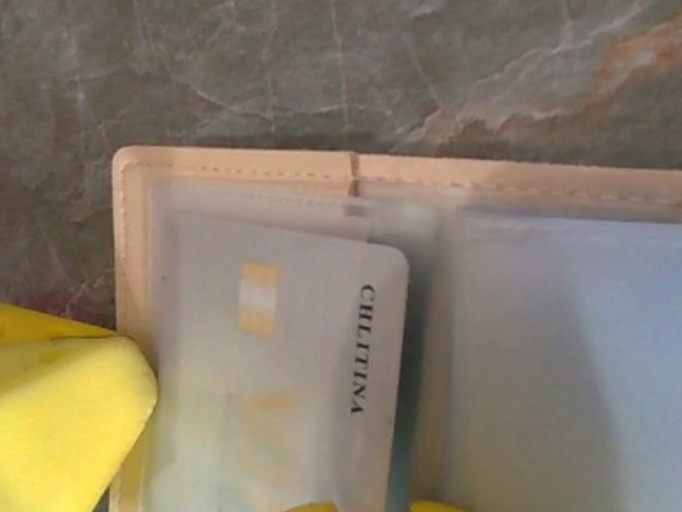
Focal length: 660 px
Which is closer to the camera if you compare pixel (x=644, y=160) and the credit card at (x=275, y=393)? Return JSON.
Answer: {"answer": "pixel (x=644, y=160)"}
distance from the credit card at (x=275, y=393) to pixel (x=644, y=160)? [centimetres] Return JSON.
Answer: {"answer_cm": 6.1}
distance camera pixel (x=111, y=49)
[centimetres] Return JSON.
Answer: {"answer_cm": 13.1}
Based on this photo, what's the distance between pixel (x=554, y=149) and pixel (x=401, y=56)? [centimetres] Return JSON.
Answer: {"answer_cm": 2.6}
How far from the camera would you say pixel (x=330, y=73) is? [centimetres] Return JSON.
Answer: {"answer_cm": 9.9}
Pixel (x=554, y=149) or pixel (x=4, y=312), which one's closer? Return JSON.
Answer: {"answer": "pixel (x=554, y=149)"}
Tell me the distance from the camera to pixel (x=457, y=100). [centimetres] Return JSON.
Answer: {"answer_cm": 8.7}
